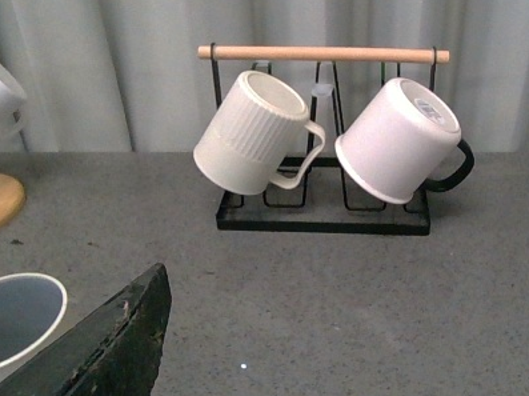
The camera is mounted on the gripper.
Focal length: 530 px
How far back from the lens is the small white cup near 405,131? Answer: Approximately 465 mm.
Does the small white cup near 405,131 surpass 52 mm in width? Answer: Yep.
